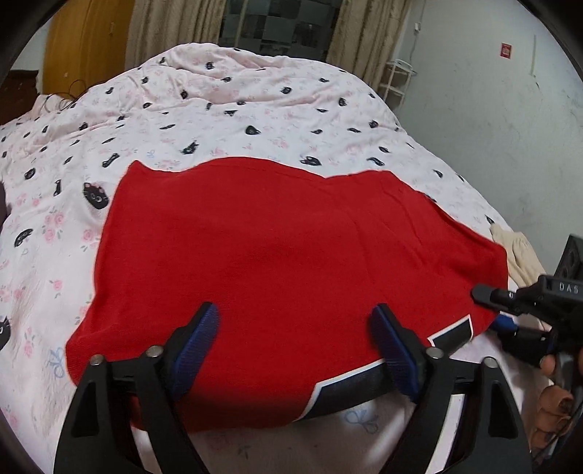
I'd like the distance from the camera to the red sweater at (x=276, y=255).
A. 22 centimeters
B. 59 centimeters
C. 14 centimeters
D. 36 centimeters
C

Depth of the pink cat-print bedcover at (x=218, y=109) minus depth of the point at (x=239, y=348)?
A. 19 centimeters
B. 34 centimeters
B

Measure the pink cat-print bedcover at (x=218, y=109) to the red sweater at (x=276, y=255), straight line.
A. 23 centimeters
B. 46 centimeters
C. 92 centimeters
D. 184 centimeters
B

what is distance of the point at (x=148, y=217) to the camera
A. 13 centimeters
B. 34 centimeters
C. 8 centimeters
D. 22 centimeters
A

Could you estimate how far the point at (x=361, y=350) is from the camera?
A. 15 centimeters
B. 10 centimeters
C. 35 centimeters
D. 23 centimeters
B

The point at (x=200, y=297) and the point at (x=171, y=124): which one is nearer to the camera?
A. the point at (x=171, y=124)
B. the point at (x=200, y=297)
B

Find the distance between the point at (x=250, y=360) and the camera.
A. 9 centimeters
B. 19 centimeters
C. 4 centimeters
A

